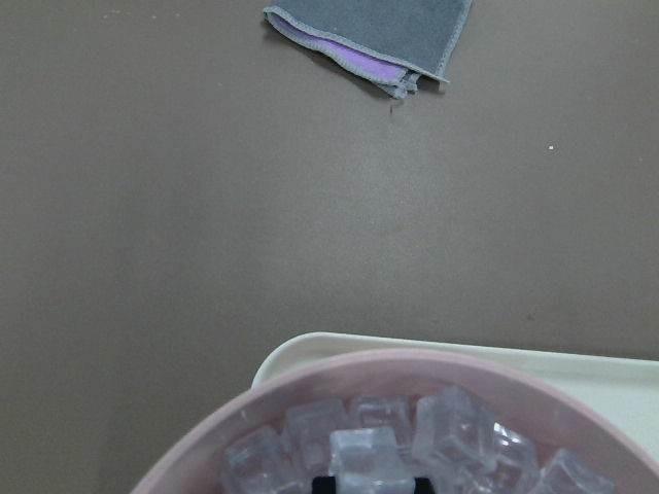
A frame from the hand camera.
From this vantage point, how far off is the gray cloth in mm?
344 mm
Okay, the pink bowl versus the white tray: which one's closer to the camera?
The pink bowl
